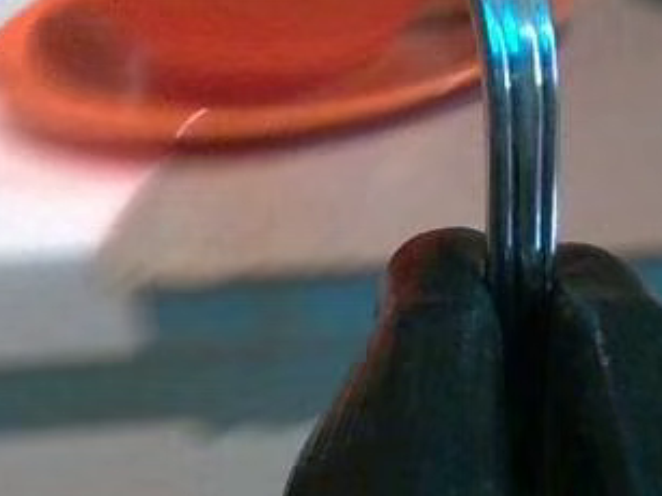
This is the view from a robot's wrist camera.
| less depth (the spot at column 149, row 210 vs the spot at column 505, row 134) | the spot at column 505, row 134 |
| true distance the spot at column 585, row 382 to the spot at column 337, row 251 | 0.149m |
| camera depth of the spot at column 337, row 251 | 0.217m |
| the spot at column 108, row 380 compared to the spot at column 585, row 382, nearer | the spot at column 585, row 382 |
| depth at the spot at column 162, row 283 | 0.228m |
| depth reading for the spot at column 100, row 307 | 0.237m |
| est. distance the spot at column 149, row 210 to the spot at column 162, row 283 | 0.026m |
